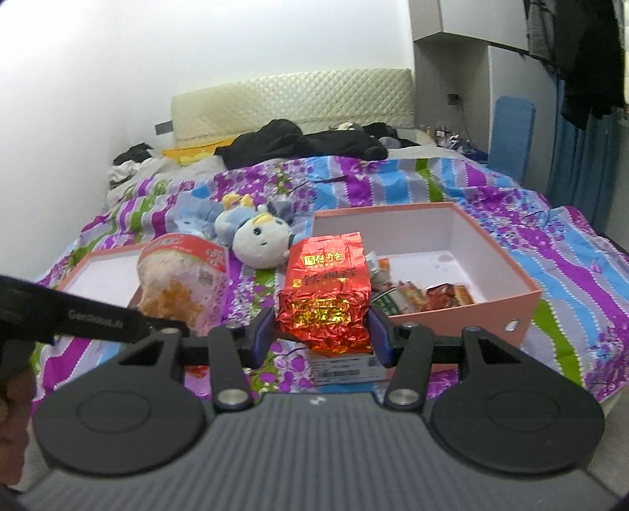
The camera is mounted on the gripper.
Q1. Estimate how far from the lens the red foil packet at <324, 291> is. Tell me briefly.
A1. 14.3 cm or so.

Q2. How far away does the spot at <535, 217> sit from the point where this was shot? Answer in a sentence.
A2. The camera is 67.2 cm from the spot at <535, 217>.

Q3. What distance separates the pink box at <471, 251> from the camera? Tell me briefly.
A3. About 51.1 cm from the camera.

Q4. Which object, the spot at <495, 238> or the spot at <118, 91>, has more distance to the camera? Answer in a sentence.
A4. The spot at <118, 91> sits farther back.

